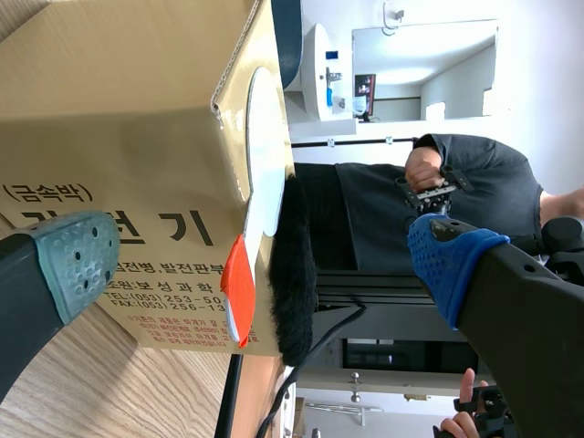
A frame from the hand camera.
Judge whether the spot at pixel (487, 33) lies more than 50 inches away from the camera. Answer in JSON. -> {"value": true}
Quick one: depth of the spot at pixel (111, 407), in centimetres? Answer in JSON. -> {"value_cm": 20.5}
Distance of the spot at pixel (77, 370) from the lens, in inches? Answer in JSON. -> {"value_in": 7.0}
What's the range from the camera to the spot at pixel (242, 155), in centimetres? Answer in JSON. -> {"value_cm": 11.4}
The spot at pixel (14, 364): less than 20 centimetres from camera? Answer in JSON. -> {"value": true}
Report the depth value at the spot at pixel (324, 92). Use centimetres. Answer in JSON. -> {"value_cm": 226.1}
